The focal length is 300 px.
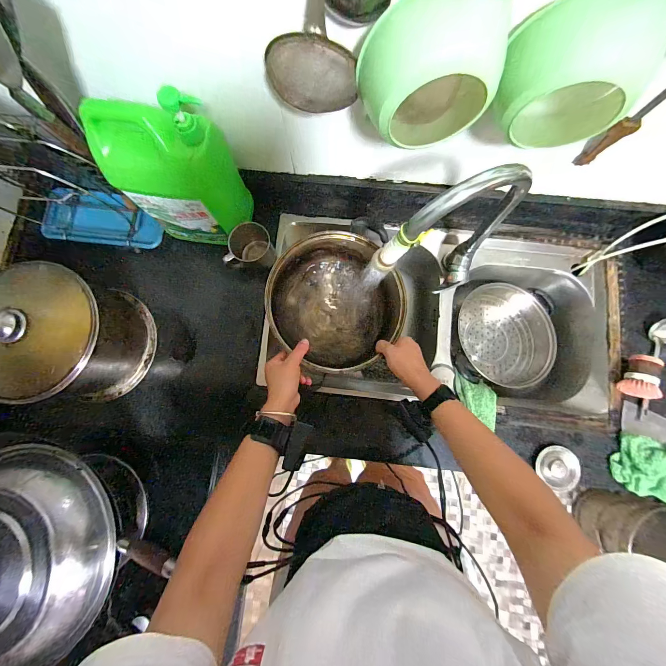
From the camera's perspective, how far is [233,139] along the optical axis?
57.7cm

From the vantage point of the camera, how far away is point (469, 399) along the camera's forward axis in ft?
2.030

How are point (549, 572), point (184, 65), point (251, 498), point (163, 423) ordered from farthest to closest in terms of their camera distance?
1. point (163, 423)
2. point (184, 65)
3. point (251, 498)
4. point (549, 572)

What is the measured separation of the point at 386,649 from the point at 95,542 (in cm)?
45.7

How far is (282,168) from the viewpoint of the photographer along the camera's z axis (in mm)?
629

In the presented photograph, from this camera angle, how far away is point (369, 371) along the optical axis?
0.540m

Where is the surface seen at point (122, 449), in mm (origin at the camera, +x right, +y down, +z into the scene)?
(-411, 228, 592)

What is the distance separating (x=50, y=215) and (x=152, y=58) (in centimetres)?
41.7

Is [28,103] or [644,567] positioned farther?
[28,103]

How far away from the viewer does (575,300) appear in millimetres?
697

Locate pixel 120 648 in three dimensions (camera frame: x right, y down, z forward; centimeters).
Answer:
(-16.3, 24.1, 23.2)

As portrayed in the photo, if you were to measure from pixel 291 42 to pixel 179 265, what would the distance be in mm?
486

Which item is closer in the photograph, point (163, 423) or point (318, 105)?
point (318, 105)

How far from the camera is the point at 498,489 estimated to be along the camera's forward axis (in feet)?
1.204

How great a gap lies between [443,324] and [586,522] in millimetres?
1158

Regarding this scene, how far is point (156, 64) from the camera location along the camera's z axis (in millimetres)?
478

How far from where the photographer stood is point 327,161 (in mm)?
618

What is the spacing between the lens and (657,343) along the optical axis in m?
0.621

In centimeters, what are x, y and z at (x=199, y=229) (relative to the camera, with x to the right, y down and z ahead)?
(-26.2, -20.3, 59.6)

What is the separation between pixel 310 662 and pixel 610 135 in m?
0.725

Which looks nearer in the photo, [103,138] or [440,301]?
[103,138]

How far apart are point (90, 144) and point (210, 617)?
642mm

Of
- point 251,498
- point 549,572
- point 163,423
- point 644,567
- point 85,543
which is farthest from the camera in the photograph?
point 163,423
